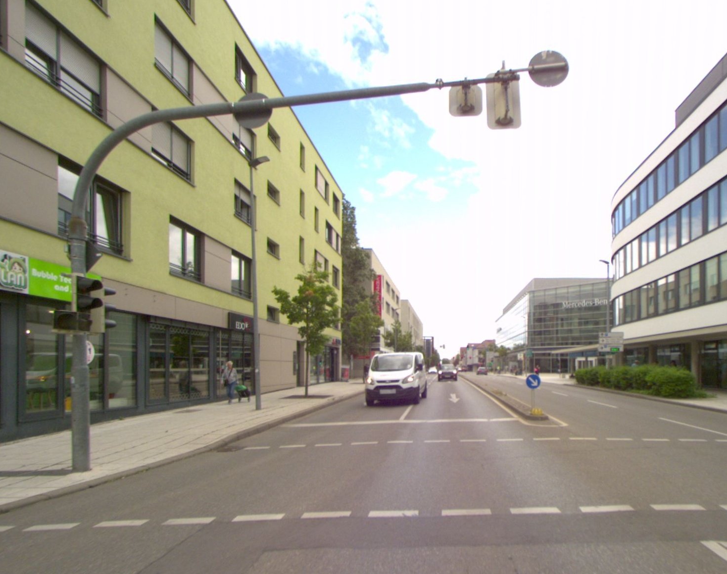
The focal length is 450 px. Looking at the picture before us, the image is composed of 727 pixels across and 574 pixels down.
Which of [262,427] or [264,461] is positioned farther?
[262,427]

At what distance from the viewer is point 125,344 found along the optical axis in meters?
14.2

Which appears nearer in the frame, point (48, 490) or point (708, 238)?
point (48, 490)

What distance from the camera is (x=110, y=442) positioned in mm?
10446

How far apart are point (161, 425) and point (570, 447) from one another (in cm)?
1050

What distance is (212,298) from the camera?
59.3 ft

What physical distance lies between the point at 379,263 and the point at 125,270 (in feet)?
150

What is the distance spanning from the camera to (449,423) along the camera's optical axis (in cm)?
1136

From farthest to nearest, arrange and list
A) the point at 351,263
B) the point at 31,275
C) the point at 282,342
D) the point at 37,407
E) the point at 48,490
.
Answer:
the point at 351,263, the point at 282,342, the point at 37,407, the point at 31,275, the point at 48,490

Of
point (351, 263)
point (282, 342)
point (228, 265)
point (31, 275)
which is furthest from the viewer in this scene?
point (351, 263)

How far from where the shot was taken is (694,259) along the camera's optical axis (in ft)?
74.1

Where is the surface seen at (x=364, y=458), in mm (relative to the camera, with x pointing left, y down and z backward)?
(-28, 2980, -7555)

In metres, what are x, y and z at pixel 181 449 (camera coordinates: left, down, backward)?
(3.59, 3.30, -9.33)

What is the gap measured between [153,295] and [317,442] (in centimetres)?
781

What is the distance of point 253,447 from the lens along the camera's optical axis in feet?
31.5

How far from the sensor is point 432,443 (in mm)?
8791

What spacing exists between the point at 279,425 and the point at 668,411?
1209cm

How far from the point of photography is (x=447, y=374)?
39.7m

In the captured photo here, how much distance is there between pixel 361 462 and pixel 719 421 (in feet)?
33.9

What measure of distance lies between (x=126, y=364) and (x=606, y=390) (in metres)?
22.6

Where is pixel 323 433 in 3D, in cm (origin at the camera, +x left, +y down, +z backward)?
(93, 357, -1081)

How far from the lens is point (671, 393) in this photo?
56.2ft

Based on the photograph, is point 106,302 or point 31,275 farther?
point 31,275
